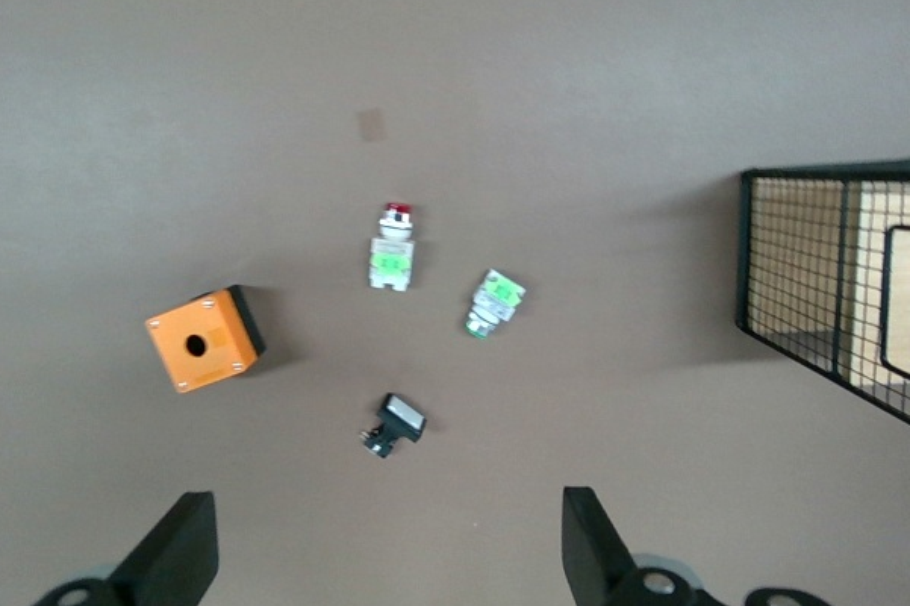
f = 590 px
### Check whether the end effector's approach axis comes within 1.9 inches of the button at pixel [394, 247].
no

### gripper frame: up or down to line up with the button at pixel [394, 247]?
The gripper should go up.

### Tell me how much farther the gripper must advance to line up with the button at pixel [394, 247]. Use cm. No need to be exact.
The button at pixel [394, 247]: 40 centimeters.

